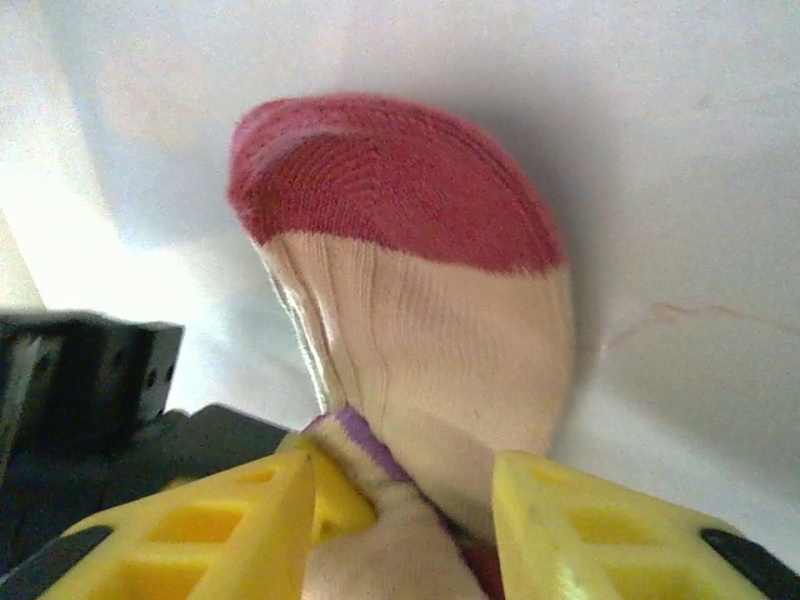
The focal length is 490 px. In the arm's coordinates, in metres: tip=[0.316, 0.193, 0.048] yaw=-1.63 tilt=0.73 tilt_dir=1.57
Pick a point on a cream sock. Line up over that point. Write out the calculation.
Cream sock: pixel (409, 244)
Where the gripper would land: (496, 395)
Error right in the image ≈ -0.026 m
Error up in the image ≈ 0.032 m
Image right, in the arm's axes = (cos(yaw), sin(yaw)) = (cos(-1.63), sin(-1.63)) = (-0.059, -0.998)
Image up, in the arm's axes = (-sin(yaw), cos(yaw)) = (0.998, -0.059)
Move = error right × image right + error up × image up = -0.026 × (-0.059, -0.998) + 0.032 × (0.998, -0.059) = (0.033, 0.024) m
New position = tip + move = (0.316, 0.193) + (0.033, 0.024) = (0.349, 0.217) m
Distance to move = √(0.033² + 0.024²) = 0.041 m
Lined up before the move (within 0.02 m)? 0.041 ≥ 0.02, so no
